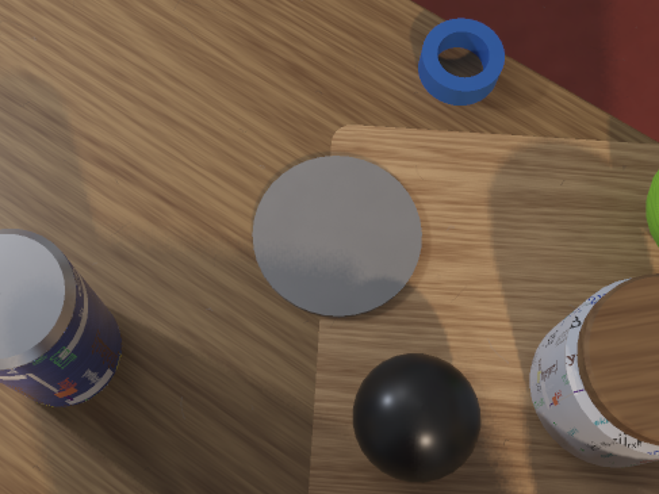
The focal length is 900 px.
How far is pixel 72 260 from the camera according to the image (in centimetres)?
53.1

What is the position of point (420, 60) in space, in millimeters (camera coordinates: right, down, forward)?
(56, -117, 569)

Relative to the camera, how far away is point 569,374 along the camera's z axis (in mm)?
442

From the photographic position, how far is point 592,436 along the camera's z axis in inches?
17.75

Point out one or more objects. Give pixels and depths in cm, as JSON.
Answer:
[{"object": "ball", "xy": [416, 417], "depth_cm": 44.3}, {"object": "can", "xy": [25, 318], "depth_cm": 39.5}, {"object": "jar", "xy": [644, 372], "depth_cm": 42.4}]

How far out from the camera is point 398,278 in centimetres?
53.0

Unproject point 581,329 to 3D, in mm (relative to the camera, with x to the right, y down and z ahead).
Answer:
(121, 40, 440)

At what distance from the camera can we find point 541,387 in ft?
1.599

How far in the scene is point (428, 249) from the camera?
54.0cm

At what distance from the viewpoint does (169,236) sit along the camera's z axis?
53.8 centimetres

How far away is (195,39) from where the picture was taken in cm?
57.9

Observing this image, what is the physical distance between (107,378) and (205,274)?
8.3cm
